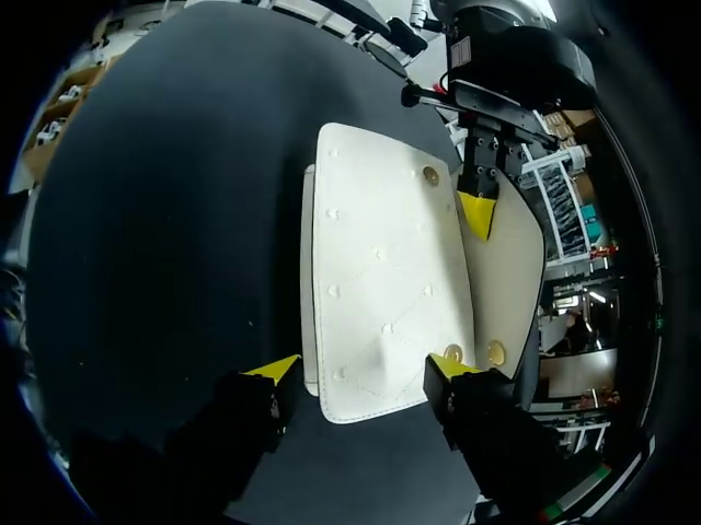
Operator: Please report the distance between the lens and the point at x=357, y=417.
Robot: 11.4 cm from the camera.
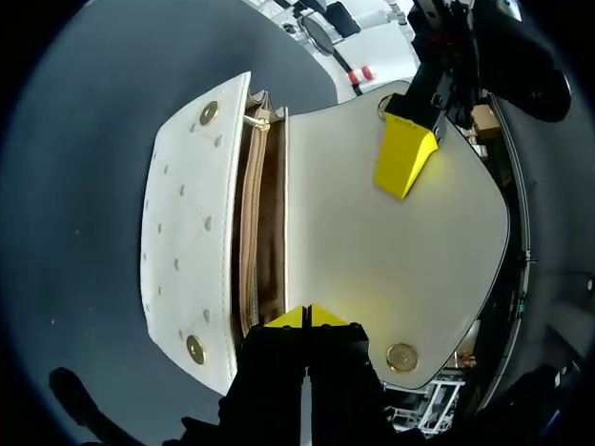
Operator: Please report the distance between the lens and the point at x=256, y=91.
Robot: 28.6 cm from the camera.
